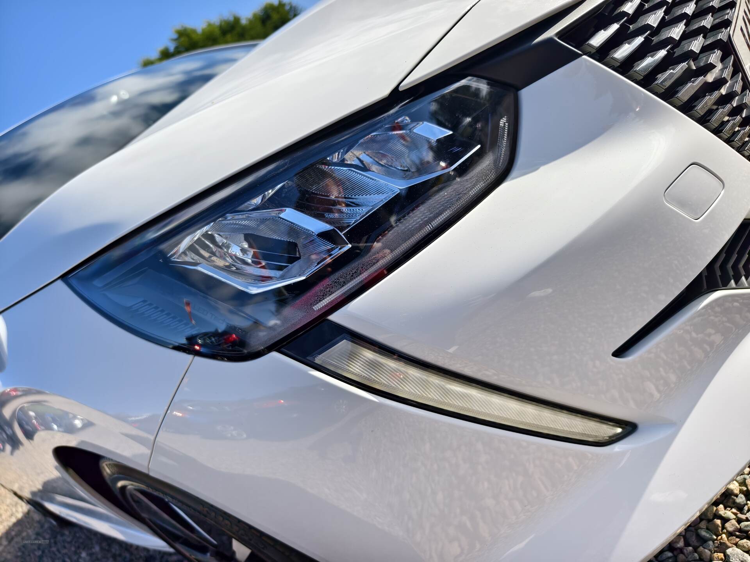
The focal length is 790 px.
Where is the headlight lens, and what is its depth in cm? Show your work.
Pixel: (307, 228)
Opposite edges: (115, 321), (514, 114)
Apparent size = √((514 - 115)² + (321 - 114)²) = 449 px
Real size ≈ 47.2 cm
Distance = focal length × real size / apparent size = 790 × 47.2 / 449 = 83.0 cm
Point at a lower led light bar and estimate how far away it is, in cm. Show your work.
Pixel: (452, 393)
Opposite edges: (290, 345), (620, 438)
Apparent size = √((620 - 290)² + (438 - 345)²) = 343 px
Real size ≈ 35.1 cm
Distance = focal length × real size / apparent size = 790 × 35.1 / 343 = 80.8 cm
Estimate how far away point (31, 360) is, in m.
0.892
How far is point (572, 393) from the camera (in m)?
0.830
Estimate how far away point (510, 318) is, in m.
0.798
